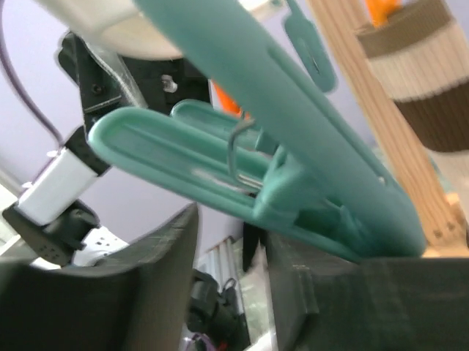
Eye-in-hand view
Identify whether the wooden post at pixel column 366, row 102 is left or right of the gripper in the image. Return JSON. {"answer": "right"}
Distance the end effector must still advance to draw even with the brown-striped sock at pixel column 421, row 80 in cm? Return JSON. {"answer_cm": 12.0}
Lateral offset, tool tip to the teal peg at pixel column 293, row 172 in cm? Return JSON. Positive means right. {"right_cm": 2.3}
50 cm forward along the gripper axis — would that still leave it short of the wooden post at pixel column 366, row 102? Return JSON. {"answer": false}
